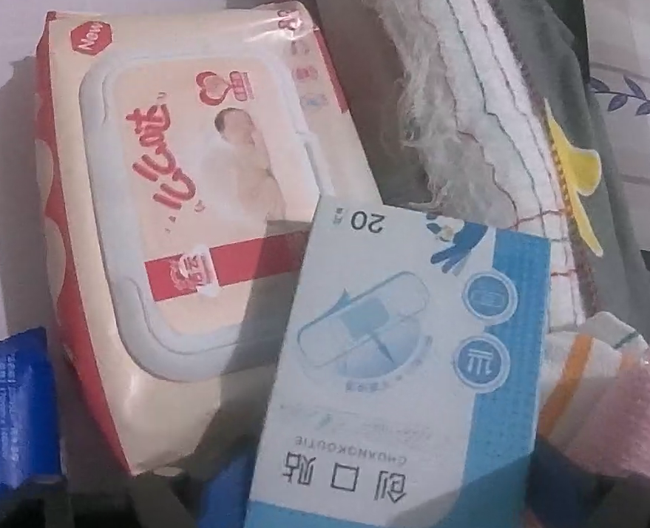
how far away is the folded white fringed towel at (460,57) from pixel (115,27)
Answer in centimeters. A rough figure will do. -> 13cm.
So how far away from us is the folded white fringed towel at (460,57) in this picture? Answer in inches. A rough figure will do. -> 8in.
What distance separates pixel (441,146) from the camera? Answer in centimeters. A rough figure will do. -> 19cm.
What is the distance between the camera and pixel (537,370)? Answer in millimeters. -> 122mm.
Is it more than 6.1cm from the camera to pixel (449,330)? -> Yes.
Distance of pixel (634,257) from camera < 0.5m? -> Yes.
